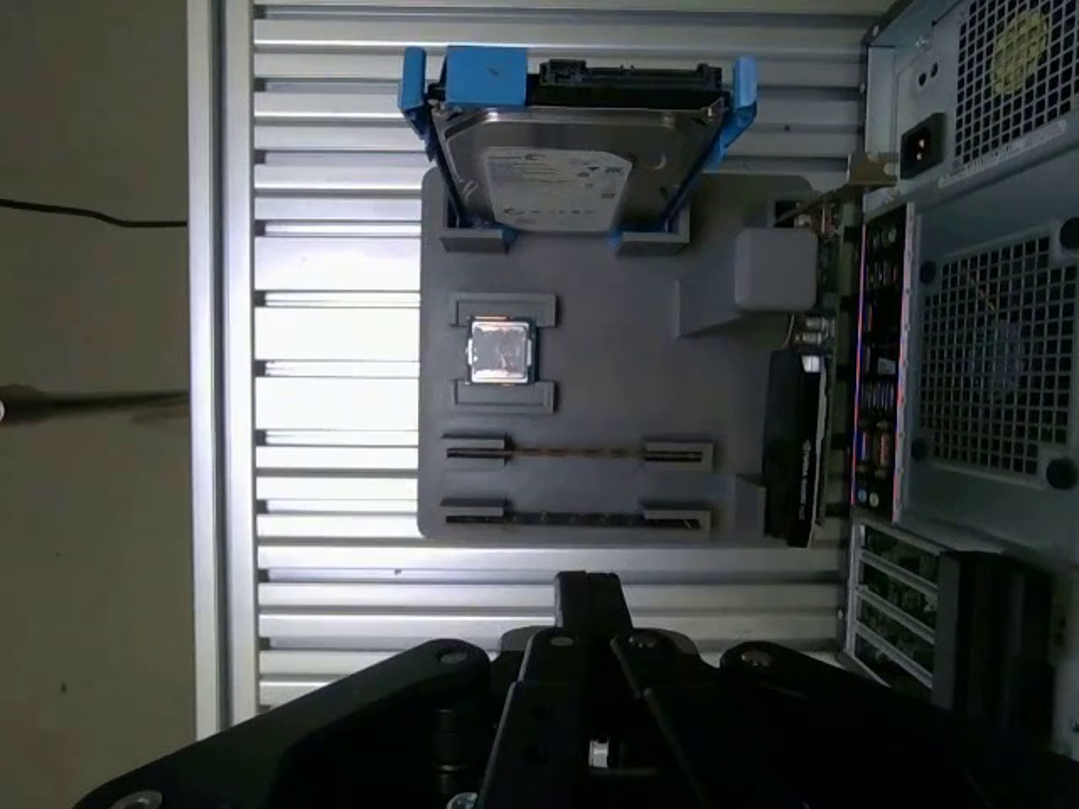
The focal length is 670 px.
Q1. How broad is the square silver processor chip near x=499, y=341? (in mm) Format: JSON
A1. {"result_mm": 35}

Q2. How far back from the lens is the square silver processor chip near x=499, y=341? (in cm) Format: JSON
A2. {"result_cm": 36}

